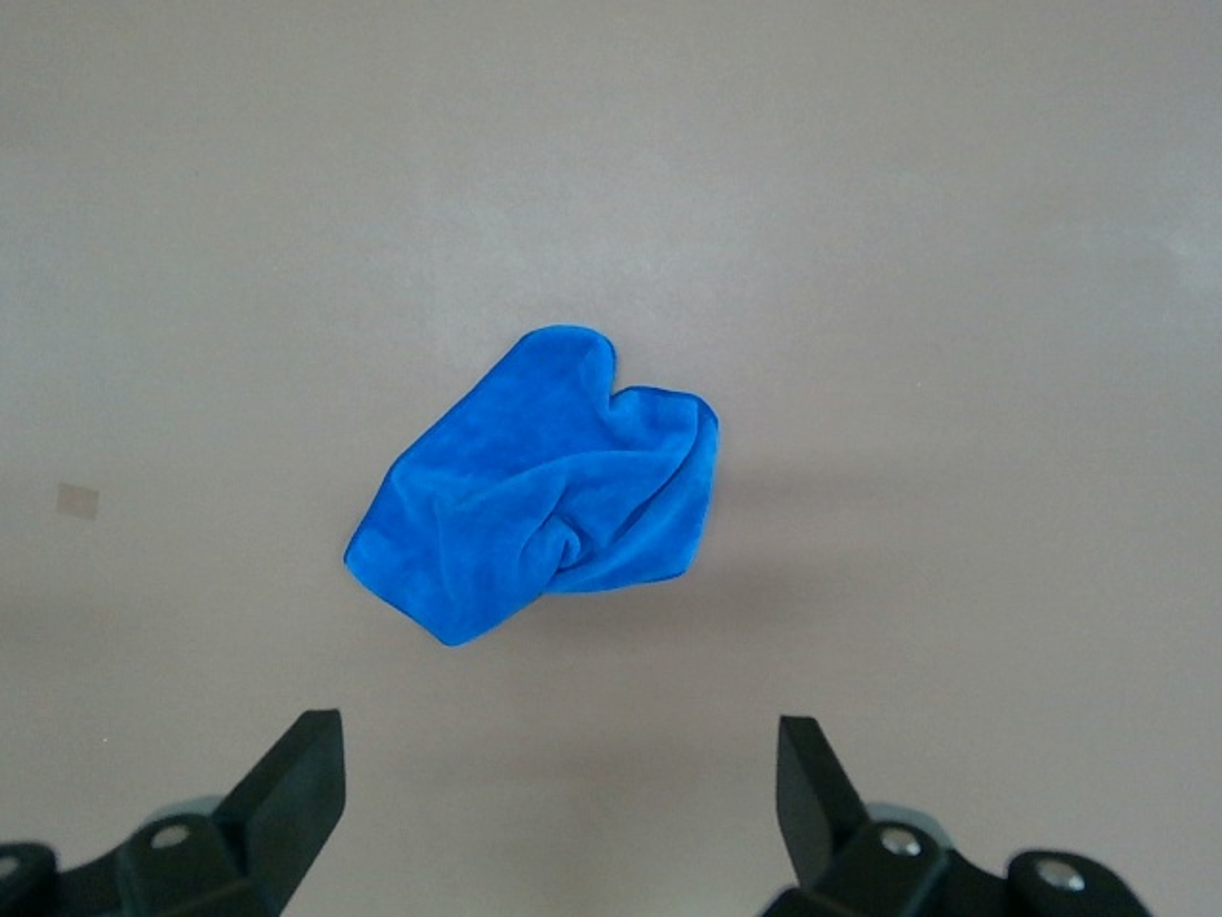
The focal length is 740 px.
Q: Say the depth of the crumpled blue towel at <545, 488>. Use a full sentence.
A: The crumpled blue towel at <545, 488> lies at roughly 542 mm from the camera.
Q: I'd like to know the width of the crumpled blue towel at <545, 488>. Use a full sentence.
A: To fit around the crumpled blue towel at <545, 488>, the fingers should spread 258 mm.
